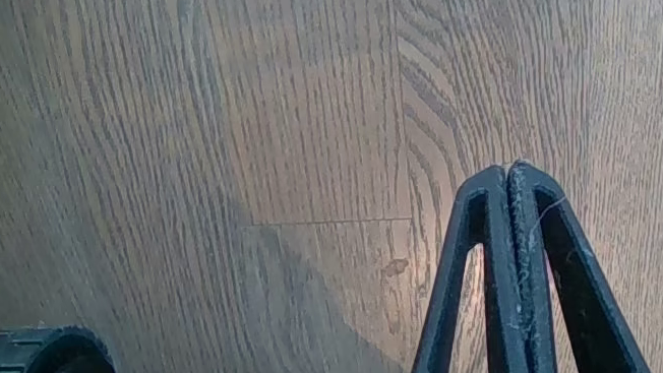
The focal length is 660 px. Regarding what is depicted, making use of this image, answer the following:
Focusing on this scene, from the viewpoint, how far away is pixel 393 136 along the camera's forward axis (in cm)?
45.3

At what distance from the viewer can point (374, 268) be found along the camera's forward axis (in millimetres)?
494

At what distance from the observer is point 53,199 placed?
20.69 inches

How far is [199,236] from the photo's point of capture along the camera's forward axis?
513 mm

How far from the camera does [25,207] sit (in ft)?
1.746

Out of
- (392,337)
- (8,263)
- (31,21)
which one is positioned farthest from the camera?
(8,263)

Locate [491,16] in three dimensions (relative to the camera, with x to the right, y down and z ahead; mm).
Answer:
(102, -108, 410)

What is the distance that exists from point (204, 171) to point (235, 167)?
0.023m

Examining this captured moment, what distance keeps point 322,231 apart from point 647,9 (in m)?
0.270

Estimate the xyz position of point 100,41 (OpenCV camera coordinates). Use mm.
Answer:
(-149, -95, 471)

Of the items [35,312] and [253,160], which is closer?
[253,160]

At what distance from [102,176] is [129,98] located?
6.6cm

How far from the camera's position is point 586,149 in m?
0.426

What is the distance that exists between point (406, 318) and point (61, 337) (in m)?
0.252

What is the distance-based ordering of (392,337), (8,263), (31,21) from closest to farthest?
(31,21) → (392,337) → (8,263)

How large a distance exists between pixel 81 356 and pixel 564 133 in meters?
0.395

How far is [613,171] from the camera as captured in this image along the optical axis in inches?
16.80

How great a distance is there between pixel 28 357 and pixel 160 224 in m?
0.122

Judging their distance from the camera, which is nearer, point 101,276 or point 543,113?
point 543,113

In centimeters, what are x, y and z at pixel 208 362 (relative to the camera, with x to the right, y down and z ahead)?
(-9.8, 14.5, 55.7)

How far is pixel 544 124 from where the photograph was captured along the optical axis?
42.6 cm

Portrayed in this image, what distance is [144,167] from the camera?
50.1cm

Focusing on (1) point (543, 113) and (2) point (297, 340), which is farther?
(2) point (297, 340)
